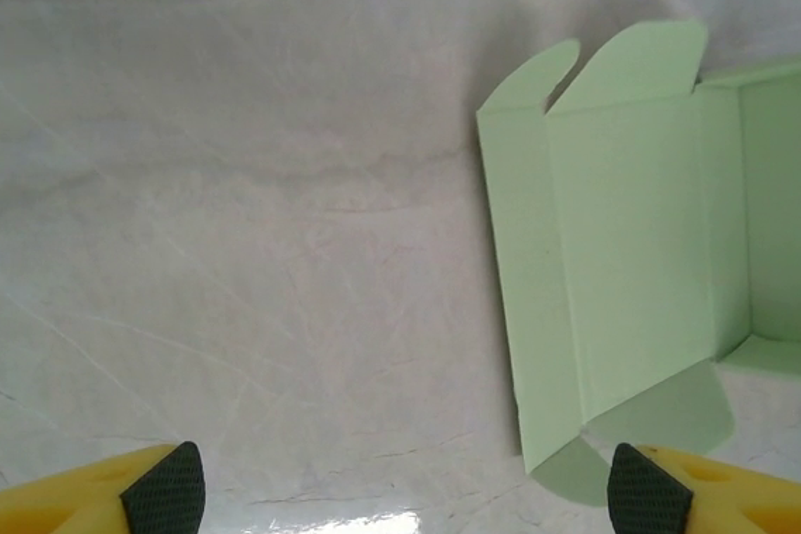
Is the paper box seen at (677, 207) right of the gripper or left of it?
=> It's right for the paper box seen at (677, 207).
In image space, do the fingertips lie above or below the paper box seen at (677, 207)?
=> The fingertips appear below the paper box seen at (677, 207) in the camera image.
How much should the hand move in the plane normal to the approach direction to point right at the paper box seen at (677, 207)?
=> Move 5.4 in right and 0.9 in down.
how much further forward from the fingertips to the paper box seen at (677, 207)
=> 7.5 in ahead.
